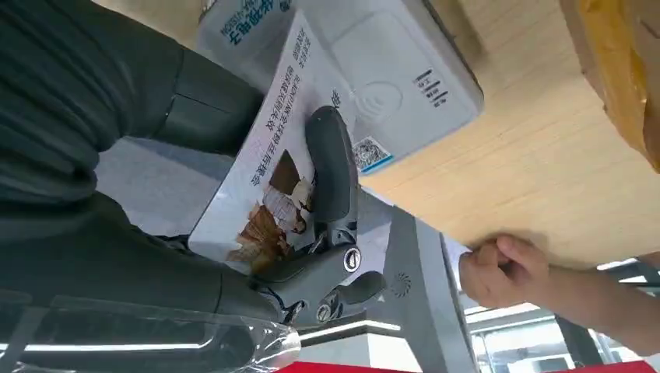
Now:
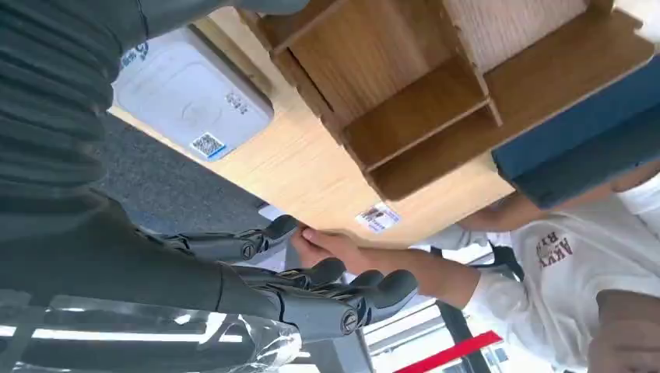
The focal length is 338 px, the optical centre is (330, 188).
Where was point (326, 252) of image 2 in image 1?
[477, 276]
